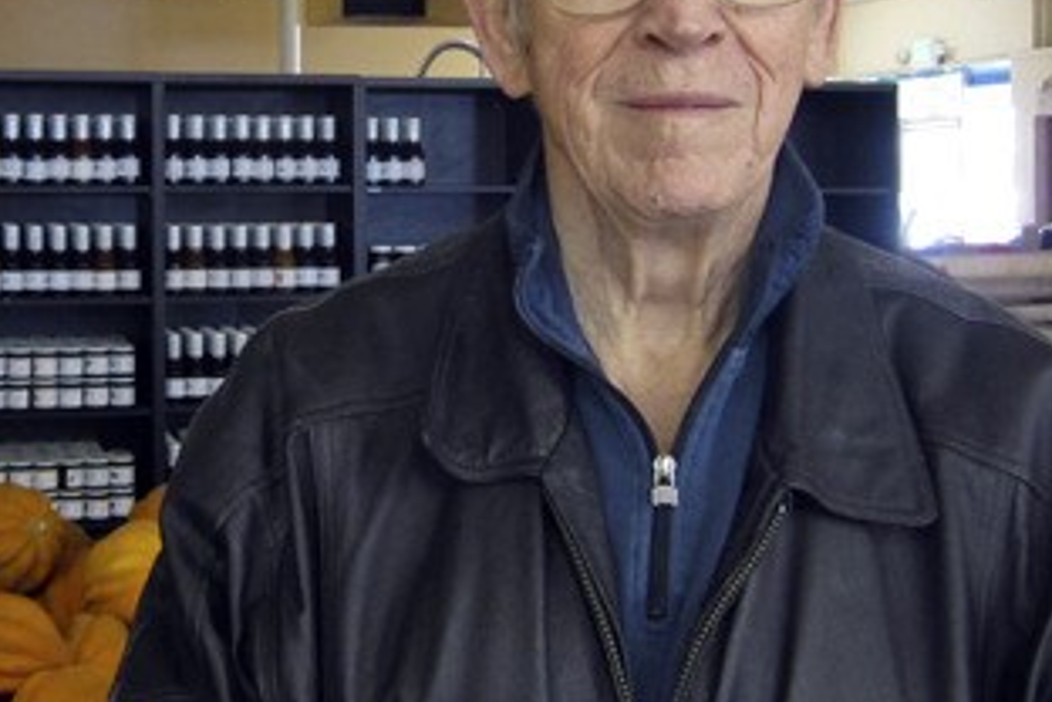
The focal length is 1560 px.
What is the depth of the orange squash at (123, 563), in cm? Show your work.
Edge pixels: (138, 519), (101, 613)
True size ~ 15.6 cm
Size in the image = sqrt((138 - 101)**2 + (613 - 519)**2) = 101 px
Depth = focal length * true size / size in the image = 1560 * 15.6 / 101 = 241.0 cm
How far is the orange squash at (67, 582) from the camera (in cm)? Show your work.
Edge pixels: (88, 536), (53, 620)
True size ~ 14.3 cm
Size in the image = sqrt((88 - 53)**2 + (620 - 536)**2) = 91 px
Depth = focal length * true size / size in the image = 1560 * 14.3 / 91 = 245.1 cm
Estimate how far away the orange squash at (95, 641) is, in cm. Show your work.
Edge pixels: (107, 613), (86, 665)
True size ~ 7.9 cm
Size in the image = sqrt((107 - 86)**2 + (665 - 613)**2) = 56 px
Depth = focal length * true size / size in the image = 1560 * 7.9 / 56 = 220.1 cm
